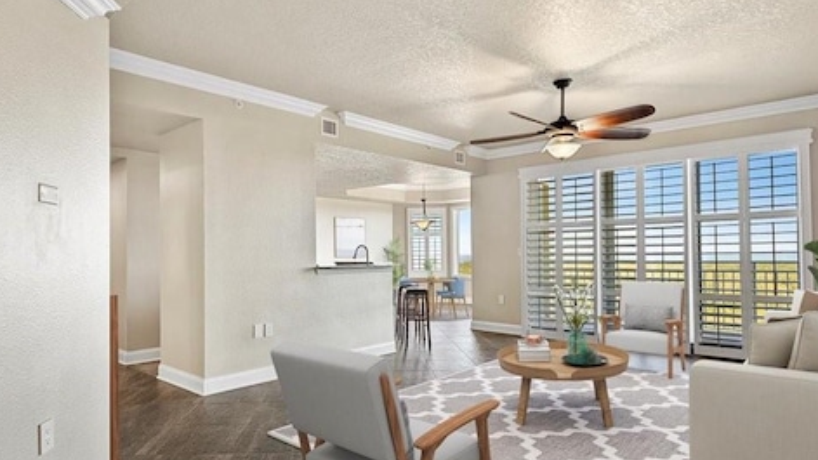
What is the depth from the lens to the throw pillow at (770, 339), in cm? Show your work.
Edges: (749, 337), (795, 337)
Physical size parallel to the image plane ~ 20.2 cm
Apparent size = 795 - 749 = 46 px
Focal length ~ 510 px
Depth = focal length * physical size / apparent size = 510 * 20.2 / 46 = 224.0 cm
